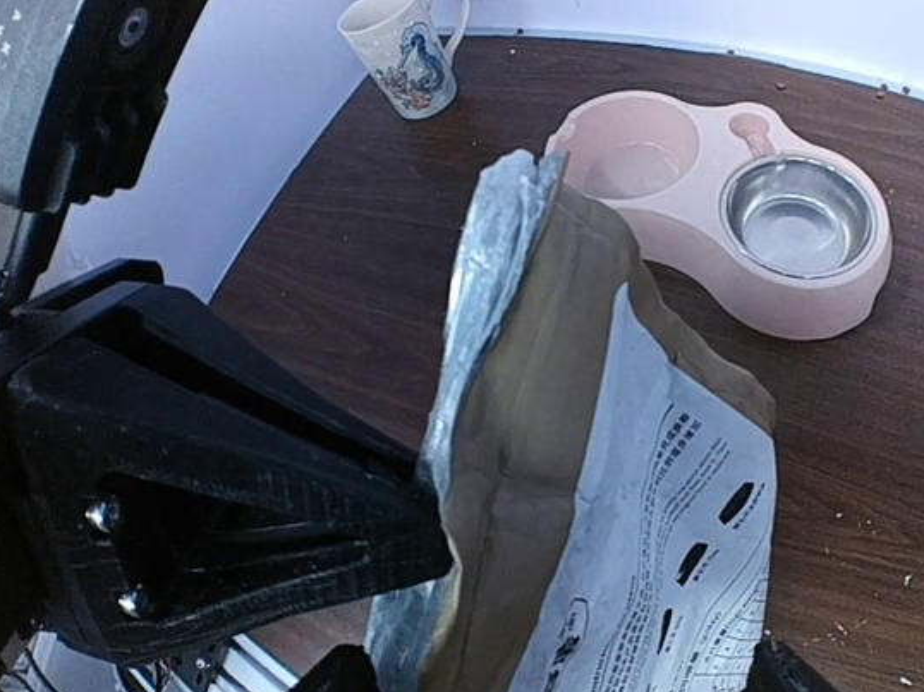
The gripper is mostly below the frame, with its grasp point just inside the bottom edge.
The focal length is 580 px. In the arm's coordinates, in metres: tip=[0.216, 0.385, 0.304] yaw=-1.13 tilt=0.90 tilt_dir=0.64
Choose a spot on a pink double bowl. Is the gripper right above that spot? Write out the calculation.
Pink double bowl: at (734, 201)
Spot straight below the gripper: (667, 642)
Gap right in the image ≈ 0.084 m
Gap up in the image ≈ 0.302 m
Image right, in the arm's axes = (cos(yaw), sin(yaw)) = (cos(-1.13), sin(-1.13)) = (0.427, -0.904)
Image up, in the arm's axes = (-sin(yaw), cos(yaw)) = (0.904, 0.427)
Move = gap right * image right + gap up * image up = 0.084 * (0.427, -0.904) + 0.302 * (0.904, 0.427) = (0.309, 0.053) m
New position = tip + move = (0.216, 0.385) + (0.309, 0.053) = (0.525, 0.438) m
Distance to move = sqrt(0.309^2 + 0.053^2) = 0.314 m
Lined up (within 0.02 m)? 0.314 >= 0.02, so no
